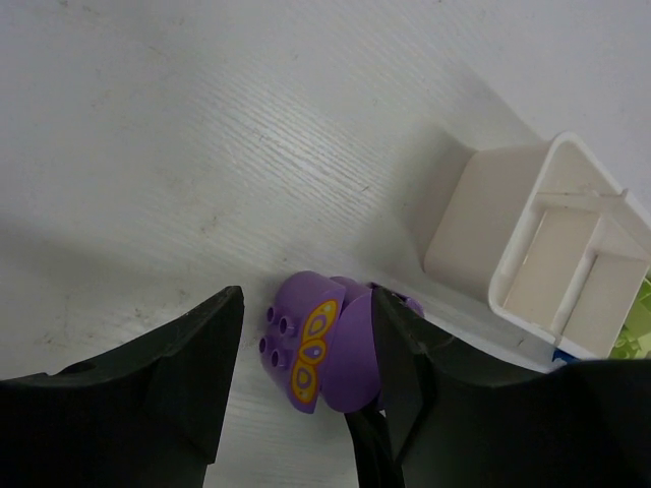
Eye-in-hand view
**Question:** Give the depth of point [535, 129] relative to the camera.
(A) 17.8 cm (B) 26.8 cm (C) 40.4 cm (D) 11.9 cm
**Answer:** (B) 26.8 cm

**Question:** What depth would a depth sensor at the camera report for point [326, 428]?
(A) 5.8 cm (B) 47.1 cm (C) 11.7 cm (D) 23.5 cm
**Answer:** (D) 23.5 cm

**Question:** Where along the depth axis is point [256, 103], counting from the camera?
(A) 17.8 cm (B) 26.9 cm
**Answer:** (A) 17.8 cm

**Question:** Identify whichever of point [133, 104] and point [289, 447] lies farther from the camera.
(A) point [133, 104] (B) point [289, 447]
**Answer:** (B) point [289, 447]

